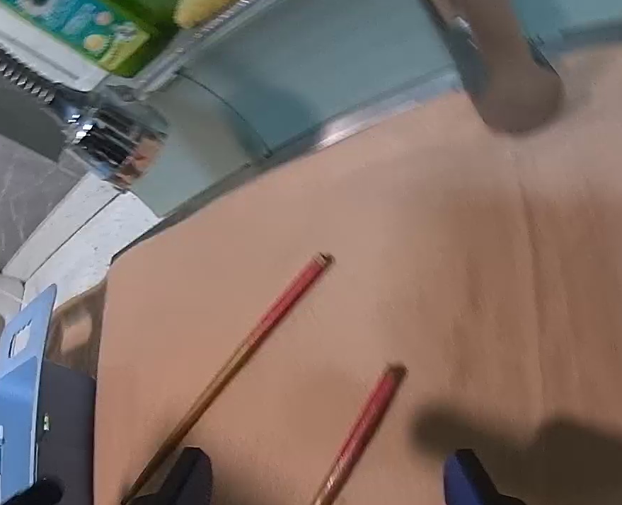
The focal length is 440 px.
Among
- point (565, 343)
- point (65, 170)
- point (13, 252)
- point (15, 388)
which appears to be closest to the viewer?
point (565, 343)

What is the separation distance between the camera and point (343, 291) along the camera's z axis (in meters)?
0.22

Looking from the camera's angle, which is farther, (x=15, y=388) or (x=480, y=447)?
(x=15, y=388)

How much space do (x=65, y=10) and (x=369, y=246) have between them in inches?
14.15

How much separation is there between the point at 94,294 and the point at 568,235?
1.437 ft

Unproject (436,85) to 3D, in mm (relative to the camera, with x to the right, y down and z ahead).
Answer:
(84, -117, 277)

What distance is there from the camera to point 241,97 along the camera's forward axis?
1.012 ft

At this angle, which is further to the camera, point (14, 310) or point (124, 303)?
point (14, 310)

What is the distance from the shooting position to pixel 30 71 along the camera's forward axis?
184mm

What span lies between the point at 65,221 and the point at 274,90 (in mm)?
387

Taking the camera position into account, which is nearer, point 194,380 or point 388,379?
point 388,379

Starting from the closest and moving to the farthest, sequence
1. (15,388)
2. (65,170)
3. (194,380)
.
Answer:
(194,380)
(15,388)
(65,170)

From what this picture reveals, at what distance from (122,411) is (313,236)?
0.20 meters

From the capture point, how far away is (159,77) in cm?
28.1

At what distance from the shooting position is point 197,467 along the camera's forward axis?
0.309 ft

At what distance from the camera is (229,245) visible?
0.28 m

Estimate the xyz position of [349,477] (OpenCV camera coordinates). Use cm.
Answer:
(1.7, 9.8, 17.2)

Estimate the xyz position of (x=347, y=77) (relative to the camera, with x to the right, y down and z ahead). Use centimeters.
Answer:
(2.5, -12.5, 29.3)

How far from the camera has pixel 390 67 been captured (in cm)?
28.3

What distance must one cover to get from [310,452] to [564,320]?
0.13 metres

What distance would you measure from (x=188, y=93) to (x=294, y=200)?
124 mm

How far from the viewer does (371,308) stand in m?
0.20

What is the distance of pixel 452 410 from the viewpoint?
0.16 metres
